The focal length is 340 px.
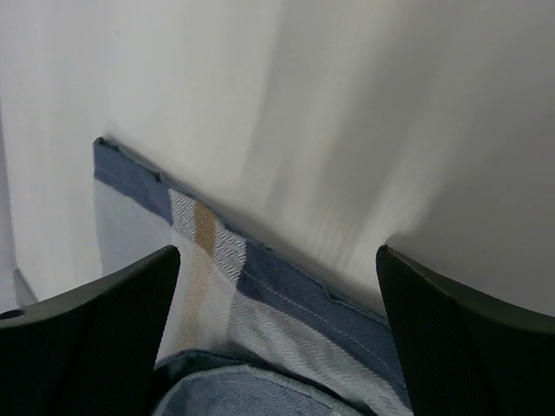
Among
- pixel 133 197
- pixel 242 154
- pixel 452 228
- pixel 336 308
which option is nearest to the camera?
pixel 452 228

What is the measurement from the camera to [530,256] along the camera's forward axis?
114 millimetres

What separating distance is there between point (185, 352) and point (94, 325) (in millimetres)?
178

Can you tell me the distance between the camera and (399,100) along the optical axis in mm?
132

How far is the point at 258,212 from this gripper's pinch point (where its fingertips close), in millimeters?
44

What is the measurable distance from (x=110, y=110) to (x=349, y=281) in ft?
0.762

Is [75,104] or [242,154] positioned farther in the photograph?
[75,104]

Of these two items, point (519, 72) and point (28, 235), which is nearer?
point (519, 72)

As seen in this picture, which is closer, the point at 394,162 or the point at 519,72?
the point at 519,72

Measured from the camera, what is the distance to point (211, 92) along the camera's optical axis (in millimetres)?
196

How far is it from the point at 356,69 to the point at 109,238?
0.265 m

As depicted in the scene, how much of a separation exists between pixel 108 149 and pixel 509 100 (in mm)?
254

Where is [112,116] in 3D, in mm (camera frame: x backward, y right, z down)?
(-275, -132, -72)

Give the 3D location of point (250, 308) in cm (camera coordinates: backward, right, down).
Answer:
(-19.7, -1.5, 6.0)

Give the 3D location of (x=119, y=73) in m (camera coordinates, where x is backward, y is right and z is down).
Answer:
(-0.255, -0.117, -0.100)

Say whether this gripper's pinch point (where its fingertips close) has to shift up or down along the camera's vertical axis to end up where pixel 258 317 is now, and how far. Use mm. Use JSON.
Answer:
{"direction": "down", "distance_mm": 47}

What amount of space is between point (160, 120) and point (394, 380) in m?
0.207

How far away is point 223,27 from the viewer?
18.1 centimetres

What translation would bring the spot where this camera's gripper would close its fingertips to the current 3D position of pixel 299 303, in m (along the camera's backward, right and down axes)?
(-0.027, 0.013, 0.034)

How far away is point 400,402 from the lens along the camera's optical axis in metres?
0.155

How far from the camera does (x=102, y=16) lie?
0.835 ft

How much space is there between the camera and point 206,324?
0.228m

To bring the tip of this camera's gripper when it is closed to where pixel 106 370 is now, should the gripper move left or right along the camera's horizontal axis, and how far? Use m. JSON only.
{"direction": "left", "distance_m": 0.043}

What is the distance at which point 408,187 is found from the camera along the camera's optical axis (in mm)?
135

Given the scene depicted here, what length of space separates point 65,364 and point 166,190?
168mm

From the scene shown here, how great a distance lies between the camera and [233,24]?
6.94 inches

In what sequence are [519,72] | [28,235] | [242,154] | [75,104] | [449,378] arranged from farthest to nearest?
[28,235] → [75,104] → [242,154] → [519,72] → [449,378]
